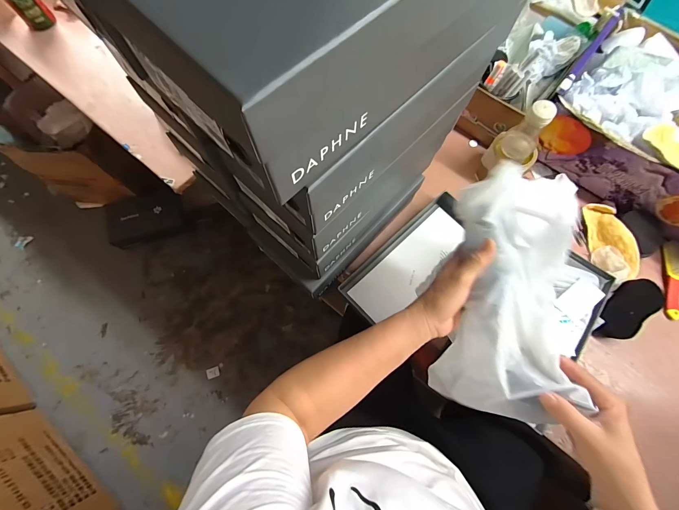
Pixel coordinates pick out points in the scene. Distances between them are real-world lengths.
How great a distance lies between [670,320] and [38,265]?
200.4 cm

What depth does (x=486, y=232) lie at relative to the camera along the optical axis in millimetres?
366

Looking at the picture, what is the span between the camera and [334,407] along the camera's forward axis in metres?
0.346

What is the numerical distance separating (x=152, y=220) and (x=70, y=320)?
1.619 ft

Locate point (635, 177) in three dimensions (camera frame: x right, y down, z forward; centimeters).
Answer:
(56.3, -14.8, 58.8)

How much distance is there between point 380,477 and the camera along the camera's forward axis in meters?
0.278

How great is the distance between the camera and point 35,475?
903mm

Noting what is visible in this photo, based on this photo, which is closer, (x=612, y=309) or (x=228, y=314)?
(x=612, y=309)

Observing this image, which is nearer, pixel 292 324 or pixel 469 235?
pixel 469 235

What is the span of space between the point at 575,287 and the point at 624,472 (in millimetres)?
297

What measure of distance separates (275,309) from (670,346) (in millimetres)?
1098

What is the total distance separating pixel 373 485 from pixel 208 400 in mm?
1080

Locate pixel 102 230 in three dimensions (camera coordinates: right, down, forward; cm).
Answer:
(-99.6, -10.3, 129.6)

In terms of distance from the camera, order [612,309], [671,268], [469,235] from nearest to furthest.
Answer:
[469,235] → [612,309] → [671,268]

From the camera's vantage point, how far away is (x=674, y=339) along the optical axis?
0.583 metres

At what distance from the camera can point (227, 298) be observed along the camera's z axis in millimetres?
1269

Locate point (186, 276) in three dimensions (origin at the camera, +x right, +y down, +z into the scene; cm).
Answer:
(-65.4, 9.0, 132.2)

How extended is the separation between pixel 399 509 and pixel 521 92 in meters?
0.747

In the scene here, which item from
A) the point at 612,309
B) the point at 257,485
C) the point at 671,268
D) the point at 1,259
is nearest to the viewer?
the point at 257,485

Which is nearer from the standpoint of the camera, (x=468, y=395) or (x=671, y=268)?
(x=468, y=395)

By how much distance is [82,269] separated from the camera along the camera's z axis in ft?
4.158

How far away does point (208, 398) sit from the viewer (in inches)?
45.25

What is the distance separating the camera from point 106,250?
1.280 m
